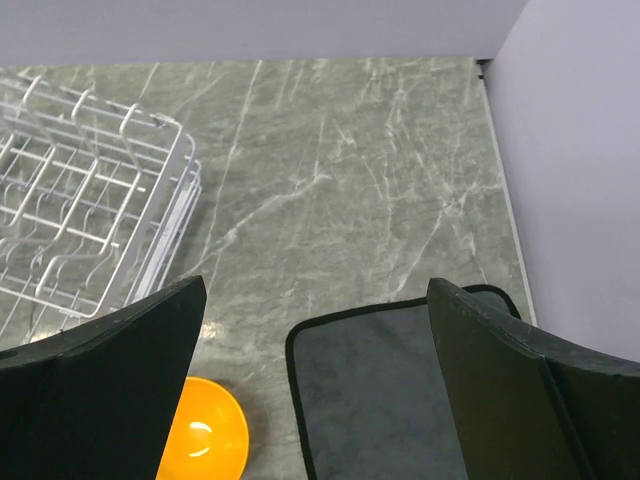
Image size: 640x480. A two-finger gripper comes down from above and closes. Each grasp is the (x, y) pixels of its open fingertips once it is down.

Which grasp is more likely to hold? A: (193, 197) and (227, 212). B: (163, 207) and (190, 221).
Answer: B

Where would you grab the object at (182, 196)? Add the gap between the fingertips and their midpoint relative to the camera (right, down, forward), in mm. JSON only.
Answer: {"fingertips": [[163, 191], [195, 209]], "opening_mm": 48, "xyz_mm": [-183, -47, 484]}

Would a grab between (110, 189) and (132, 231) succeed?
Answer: No

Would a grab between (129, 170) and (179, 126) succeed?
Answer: Yes

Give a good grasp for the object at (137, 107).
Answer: [[115, 167], [182, 144]]

